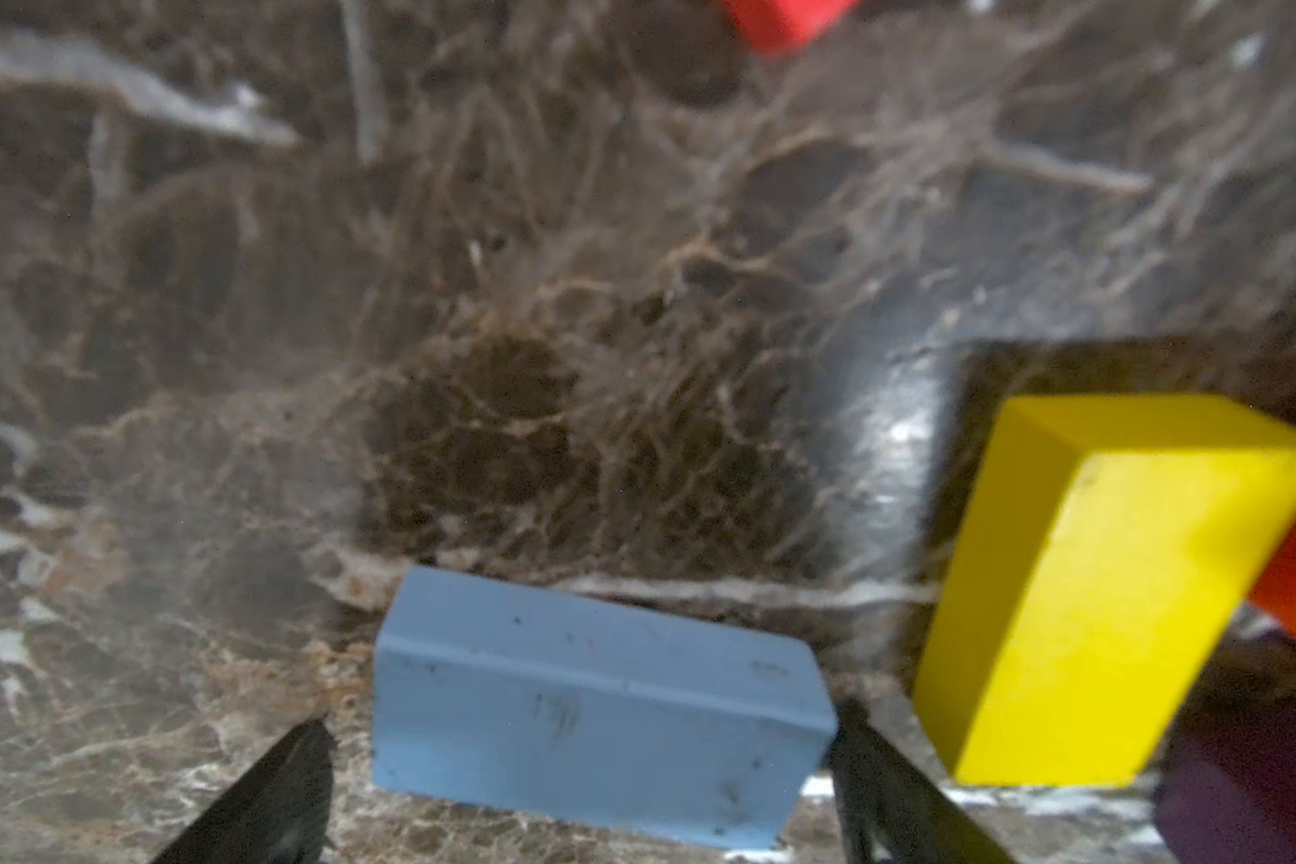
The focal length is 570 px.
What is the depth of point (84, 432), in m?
0.076
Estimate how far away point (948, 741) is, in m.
0.079
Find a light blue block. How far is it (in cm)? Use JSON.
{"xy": [557, 704], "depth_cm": 7.3}
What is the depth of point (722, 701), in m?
0.073
